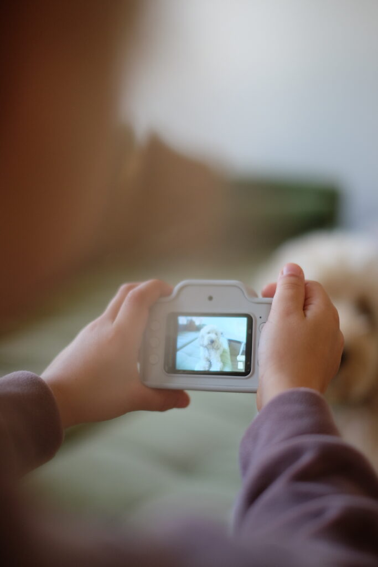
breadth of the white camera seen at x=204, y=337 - 8.8 cm
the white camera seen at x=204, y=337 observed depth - 46.8 cm
